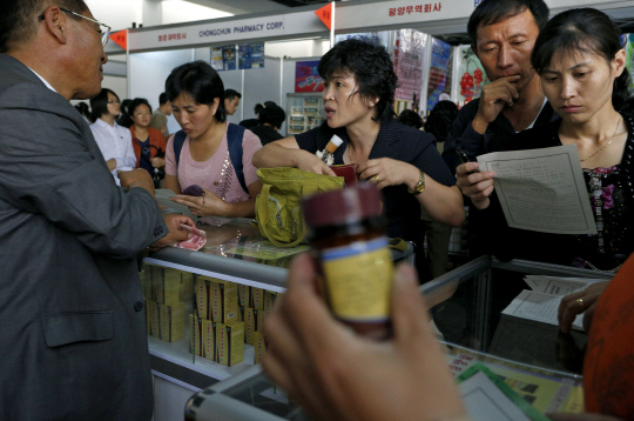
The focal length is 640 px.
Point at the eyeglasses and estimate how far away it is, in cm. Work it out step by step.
Position in the image: (101, 26)
Edges: (42, 14), (109, 34)
Span in pixels = √((109 − 42)² + (34 − 14)²) = 70 px
True span ≈ 14.7 cm
Depth = focal length × true span ÷ span in pixels = 640 × 14.7 ÷ 70 = 134.4 cm
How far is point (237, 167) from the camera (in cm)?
192.5
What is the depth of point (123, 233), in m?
1.143
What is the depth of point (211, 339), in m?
1.459
